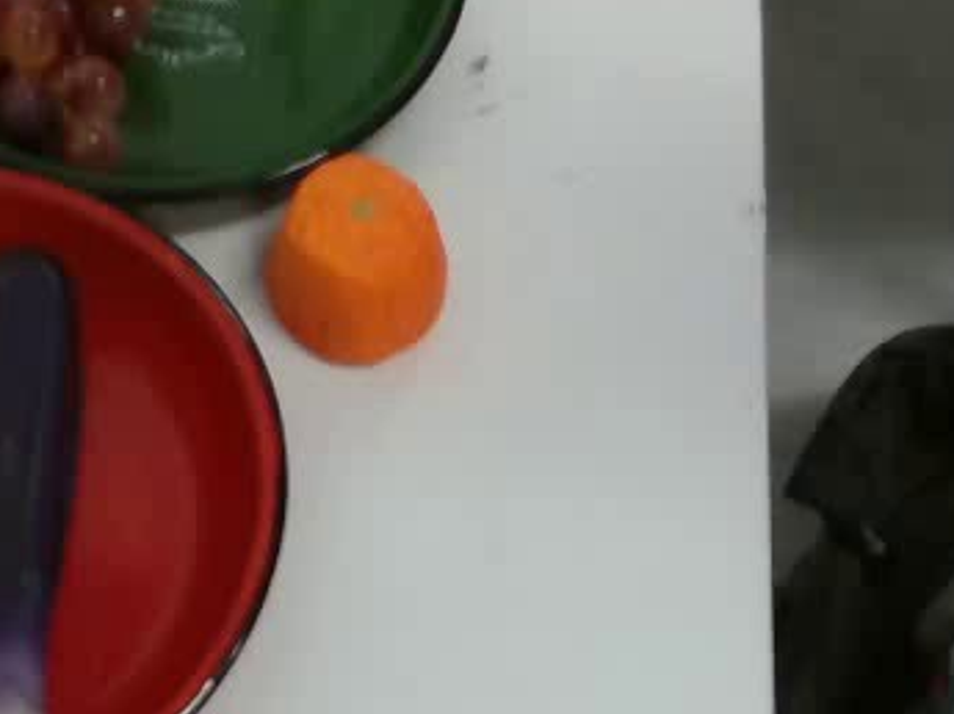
The orange — how wide is it in reality, in mm? 63 millimetres
depth of the counter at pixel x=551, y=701
Give it in mm. 540 millimetres
Depth to the eggplant, please. Give it in mm. 519 millimetres
Between the green plate and the orange, what's closest to the camera? The orange
